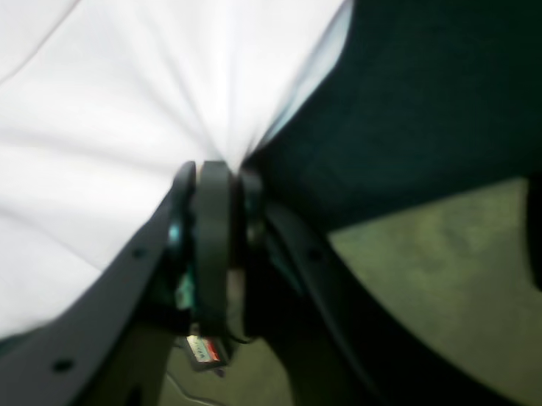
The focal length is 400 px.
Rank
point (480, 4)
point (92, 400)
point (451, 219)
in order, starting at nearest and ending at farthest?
point (92, 400)
point (480, 4)
point (451, 219)

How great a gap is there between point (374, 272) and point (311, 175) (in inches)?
31.08

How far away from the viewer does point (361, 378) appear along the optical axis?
57 mm

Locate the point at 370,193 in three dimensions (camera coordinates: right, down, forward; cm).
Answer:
(3.7, -0.4, 16.0)

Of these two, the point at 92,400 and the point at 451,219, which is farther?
the point at 451,219

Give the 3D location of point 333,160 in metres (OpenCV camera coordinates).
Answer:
(0.023, -0.016, 0.157)

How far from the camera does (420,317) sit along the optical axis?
3.029ft

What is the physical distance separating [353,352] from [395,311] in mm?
930

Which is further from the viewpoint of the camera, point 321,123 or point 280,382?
point 280,382

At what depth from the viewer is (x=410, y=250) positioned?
0.886 metres

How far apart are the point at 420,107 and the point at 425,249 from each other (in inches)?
31.20

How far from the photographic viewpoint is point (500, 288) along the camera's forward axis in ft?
2.934

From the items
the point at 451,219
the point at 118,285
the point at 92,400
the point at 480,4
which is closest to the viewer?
the point at 92,400

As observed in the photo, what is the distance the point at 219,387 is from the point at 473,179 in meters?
0.991

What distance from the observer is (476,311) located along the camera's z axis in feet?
2.990

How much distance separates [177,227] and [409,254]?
86.4 centimetres

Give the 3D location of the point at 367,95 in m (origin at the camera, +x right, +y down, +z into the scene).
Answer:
(0.034, -0.038, 0.151)

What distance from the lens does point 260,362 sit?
973 millimetres

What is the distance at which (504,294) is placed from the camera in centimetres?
89.7

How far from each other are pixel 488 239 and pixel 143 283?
924mm

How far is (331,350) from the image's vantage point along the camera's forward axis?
65 mm

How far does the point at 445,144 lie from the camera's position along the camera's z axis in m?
0.152

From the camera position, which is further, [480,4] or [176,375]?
[176,375]
